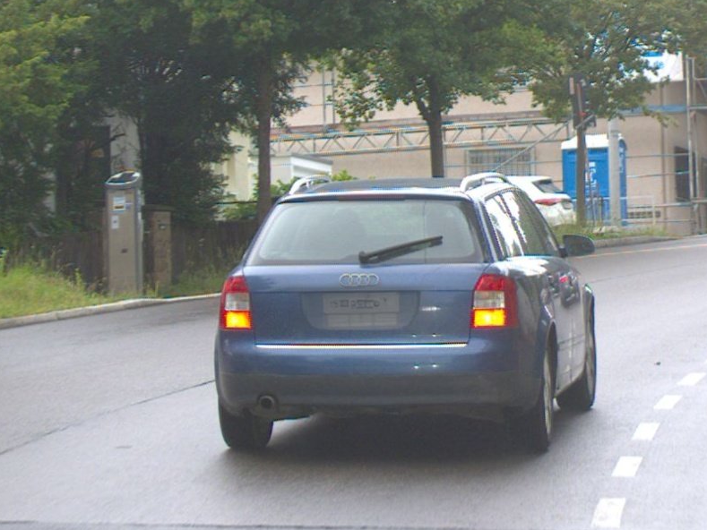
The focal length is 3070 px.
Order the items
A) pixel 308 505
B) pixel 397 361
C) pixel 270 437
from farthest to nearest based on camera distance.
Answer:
pixel 270 437 → pixel 397 361 → pixel 308 505

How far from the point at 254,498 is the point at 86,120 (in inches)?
1091

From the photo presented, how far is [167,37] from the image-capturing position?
40.1 m

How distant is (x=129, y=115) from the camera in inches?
1609

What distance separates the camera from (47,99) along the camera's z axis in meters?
38.5

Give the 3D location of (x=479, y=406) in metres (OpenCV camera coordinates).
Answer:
(0.61, 0.68, 14.88)

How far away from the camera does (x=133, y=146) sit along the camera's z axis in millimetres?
47365

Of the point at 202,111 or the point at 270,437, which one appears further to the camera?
the point at 202,111

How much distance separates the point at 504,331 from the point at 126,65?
26.0 metres

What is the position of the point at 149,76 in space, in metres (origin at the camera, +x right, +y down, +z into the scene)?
(-2.75, -2.52, 41.23)

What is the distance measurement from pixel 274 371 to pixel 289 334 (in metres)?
0.19

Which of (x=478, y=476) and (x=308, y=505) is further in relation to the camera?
(x=478, y=476)

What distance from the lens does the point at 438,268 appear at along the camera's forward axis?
15.0 m

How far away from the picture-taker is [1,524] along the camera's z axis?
12.7 meters

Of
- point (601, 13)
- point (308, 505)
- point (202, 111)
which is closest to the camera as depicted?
point (308, 505)

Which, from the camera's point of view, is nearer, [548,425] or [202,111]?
[548,425]

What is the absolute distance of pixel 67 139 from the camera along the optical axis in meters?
40.3

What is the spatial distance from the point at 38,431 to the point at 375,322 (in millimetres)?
3114

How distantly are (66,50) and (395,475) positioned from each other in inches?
939

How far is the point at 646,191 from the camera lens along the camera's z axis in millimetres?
61749

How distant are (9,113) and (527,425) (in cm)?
2448

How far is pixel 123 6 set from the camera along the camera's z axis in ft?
130

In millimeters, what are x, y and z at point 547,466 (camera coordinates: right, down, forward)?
(953, 985, 15094)
